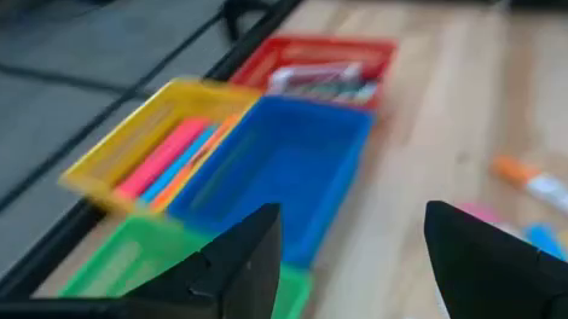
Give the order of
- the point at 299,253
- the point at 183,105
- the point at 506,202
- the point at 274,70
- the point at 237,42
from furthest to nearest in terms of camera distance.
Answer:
the point at 237,42, the point at 274,70, the point at 183,105, the point at 506,202, the point at 299,253

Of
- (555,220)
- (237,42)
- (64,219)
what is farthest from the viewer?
(237,42)

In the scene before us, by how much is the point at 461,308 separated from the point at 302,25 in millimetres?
558

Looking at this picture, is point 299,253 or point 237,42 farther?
point 237,42

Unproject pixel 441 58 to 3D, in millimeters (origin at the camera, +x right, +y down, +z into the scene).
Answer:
(197, -126, 470)

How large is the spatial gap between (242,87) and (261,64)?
0.151 ft

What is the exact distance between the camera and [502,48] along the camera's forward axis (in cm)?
46.1

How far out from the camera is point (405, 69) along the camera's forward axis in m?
0.467

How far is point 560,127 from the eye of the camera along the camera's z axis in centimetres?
35.5

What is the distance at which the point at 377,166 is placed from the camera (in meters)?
0.367

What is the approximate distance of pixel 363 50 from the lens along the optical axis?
0.427 metres

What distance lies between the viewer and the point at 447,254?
89mm

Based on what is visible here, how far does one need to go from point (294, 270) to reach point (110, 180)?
21.4 cm

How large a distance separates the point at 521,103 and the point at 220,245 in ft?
1.353

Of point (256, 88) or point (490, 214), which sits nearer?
point (490, 214)

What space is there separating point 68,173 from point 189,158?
3.93 inches

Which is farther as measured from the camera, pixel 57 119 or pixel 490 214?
pixel 57 119

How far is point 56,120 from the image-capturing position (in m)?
2.085

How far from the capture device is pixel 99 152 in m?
0.370

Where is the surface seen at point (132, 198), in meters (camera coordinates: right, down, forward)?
(-0.133, 0.035, 0.361)

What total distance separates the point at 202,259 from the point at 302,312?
0.230 m

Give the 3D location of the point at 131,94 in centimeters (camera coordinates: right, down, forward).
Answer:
(-79.9, -34.2, 213.7)

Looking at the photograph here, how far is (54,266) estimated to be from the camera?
34.9cm
